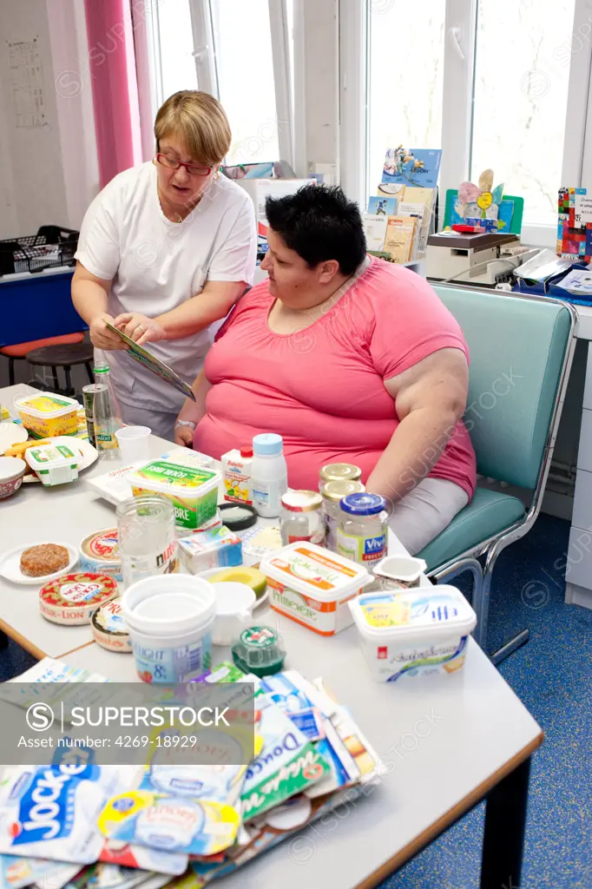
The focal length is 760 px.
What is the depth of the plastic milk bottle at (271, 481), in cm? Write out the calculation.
Opposite edges: (269, 433), (269, 518)
Actual size ≈ 15.6 cm
Size in pixels = 518 − 433 = 85 px
Distance = focal length × actual size ÷ size in pixels = 760 × 15.6 ÷ 85 = 139.5 cm
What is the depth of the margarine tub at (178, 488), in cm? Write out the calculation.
Opposite edges: (129, 480), (220, 480)
Actual size ≈ 16.0 cm
Size in pixels = 220 − 129 = 91 px
Distance = focal length × actual size ÷ size in pixels = 760 × 16.0 ÷ 91 = 133.6 cm
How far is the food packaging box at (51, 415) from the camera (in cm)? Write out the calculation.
Opposite edges: (15, 407), (79, 407)
Actual size ≈ 14.9 cm
Size in pixels = 79 − 15 = 64 px
Distance = focal length × actual size ÷ size in pixels = 760 × 14.9 ÷ 64 = 176.9 cm
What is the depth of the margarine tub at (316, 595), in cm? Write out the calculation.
Opposite edges: (260, 567), (349, 609)
Actual size ≈ 13.9 cm
Size in pixels = √((349 − 260)² + (609 − 567)²) = 98 px
Distance = focal length × actual size ÷ size in pixels = 760 × 13.9 ÷ 98 = 107.8 cm
